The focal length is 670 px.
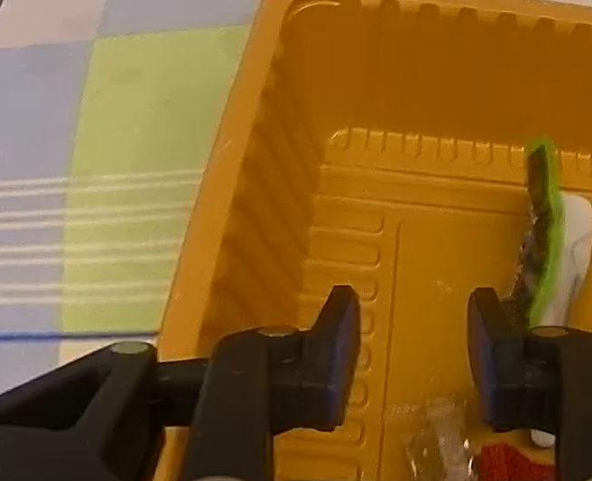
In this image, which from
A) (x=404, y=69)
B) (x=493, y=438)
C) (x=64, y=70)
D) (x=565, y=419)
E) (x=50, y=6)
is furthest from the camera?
(x=50, y=6)

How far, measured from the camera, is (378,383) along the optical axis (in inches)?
9.34

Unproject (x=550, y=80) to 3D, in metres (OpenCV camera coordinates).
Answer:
(0.106, -0.066, 0.263)

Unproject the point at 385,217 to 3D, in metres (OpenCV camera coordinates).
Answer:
(0.037, -0.009, 0.274)

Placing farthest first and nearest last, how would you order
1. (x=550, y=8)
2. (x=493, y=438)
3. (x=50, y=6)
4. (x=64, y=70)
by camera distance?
(x=50, y=6) > (x=64, y=70) > (x=550, y=8) > (x=493, y=438)

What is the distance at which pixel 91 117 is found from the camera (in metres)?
0.316

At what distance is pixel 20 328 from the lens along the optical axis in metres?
0.256

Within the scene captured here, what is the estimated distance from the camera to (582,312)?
24.4 cm

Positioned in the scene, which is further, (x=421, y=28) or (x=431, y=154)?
(x=431, y=154)

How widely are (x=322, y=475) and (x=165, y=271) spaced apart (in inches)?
4.01

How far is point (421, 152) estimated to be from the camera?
0.950 ft

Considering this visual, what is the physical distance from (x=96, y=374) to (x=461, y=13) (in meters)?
0.211

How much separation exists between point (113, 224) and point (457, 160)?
152 mm

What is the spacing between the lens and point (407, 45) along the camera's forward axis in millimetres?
263

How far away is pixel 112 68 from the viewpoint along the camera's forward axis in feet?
1.096

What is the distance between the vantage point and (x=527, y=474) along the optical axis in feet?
0.658

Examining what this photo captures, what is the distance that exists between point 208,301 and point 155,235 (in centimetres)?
9.7

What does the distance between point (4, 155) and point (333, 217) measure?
0.163 m

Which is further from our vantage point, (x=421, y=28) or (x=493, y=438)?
(x=421, y=28)

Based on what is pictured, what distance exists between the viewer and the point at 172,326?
0.184 m

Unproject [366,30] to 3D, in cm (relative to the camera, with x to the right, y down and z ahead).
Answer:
(2.8, -8.5, 26.1)

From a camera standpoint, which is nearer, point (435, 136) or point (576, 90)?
point (576, 90)

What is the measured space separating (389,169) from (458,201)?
0.033 metres
